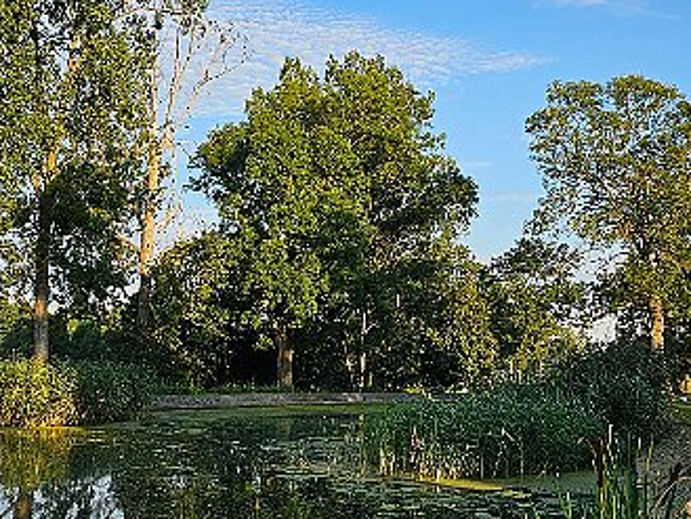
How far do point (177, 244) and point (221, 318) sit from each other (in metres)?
3.17

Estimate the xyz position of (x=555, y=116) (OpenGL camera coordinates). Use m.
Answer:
(8.09, 5.50, -38.46)

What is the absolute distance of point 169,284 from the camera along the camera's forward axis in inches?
1313

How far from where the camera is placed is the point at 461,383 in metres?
37.0

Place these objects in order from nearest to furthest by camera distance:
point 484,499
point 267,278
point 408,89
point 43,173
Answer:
point 484,499
point 43,173
point 267,278
point 408,89

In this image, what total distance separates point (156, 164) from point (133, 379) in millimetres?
10243

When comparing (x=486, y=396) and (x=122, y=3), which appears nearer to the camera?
(x=486, y=396)

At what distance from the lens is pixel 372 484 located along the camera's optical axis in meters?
13.6

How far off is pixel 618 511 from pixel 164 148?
3027 cm

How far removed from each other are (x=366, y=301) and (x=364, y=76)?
914cm

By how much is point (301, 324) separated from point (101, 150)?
31.8ft

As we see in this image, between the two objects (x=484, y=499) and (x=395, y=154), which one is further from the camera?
(x=395, y=154)

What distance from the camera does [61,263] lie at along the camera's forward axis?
94.5ft

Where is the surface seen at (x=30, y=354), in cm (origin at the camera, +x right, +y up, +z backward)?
(-941, -279, -3091)

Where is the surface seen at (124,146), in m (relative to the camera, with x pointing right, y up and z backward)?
(-6.67, 3.45, -30.70)

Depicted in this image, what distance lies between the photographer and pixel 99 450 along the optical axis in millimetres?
17304

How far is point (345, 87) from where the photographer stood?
40.5m

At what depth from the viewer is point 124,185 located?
30.1 m

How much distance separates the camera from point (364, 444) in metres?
15.6

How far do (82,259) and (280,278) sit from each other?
800 centimetres

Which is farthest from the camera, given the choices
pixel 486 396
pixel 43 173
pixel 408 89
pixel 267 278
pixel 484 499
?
pixel 408 89

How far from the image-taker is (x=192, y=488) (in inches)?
516
